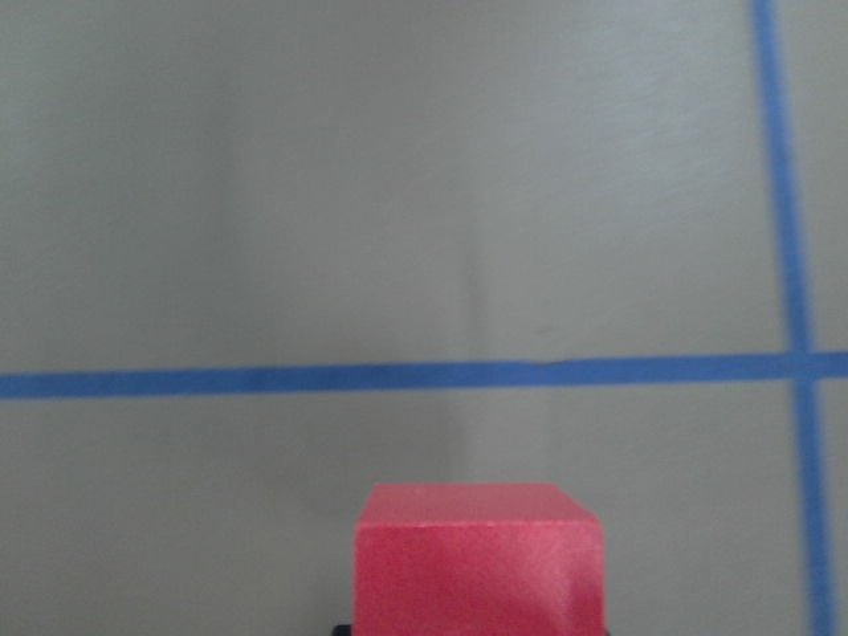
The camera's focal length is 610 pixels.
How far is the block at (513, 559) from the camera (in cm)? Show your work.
Real span ≈ 5.2 cm
Endpoints: (355, 559), (603, 559)
Span in pixels = 603 − 355 = 248 px
Distance from the camera = focal length × real span / span in pixels = 610 × 5.2 / 248 = 12.8 cm
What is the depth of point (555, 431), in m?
0.233
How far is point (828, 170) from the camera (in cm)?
24.4
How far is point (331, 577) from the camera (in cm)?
22.8
